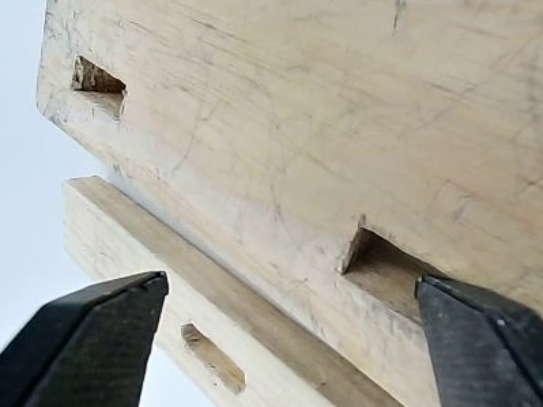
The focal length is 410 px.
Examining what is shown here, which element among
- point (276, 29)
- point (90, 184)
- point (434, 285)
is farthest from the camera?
point (90, 184)

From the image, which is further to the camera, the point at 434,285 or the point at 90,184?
the point at 90,184

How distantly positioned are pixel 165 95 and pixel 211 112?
0.022 meters

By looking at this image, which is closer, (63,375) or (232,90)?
(63,375)

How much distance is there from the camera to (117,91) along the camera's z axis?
176 millimetres

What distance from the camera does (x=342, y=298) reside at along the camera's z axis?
0.325 ft

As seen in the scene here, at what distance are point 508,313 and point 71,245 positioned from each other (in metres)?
0.173

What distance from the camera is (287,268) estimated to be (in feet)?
0.360

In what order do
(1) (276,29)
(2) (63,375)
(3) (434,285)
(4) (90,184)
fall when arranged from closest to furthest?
(2) (63,375) < (3) (434,285) < (1) (276,29) < (4) (90,184)

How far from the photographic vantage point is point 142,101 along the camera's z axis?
0.483 ft

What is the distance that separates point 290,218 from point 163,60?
6.8 cm

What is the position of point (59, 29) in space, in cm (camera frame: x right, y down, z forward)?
(-8.1, -6.6, 17.8)

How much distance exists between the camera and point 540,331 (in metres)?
0.061

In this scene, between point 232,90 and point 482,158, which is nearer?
point 482,158

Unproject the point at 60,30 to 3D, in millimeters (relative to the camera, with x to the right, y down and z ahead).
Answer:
(-81, -65, 177)

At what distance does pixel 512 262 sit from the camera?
0.075 meters

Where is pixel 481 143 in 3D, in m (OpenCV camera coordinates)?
(0.040, -0.011, 0.080)

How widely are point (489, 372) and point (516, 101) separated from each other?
4.9 centimetres

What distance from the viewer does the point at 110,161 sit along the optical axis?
161mm

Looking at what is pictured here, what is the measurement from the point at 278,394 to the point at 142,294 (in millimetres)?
54

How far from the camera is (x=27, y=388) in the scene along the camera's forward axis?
0.180ft

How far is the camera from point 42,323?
0.067 meters
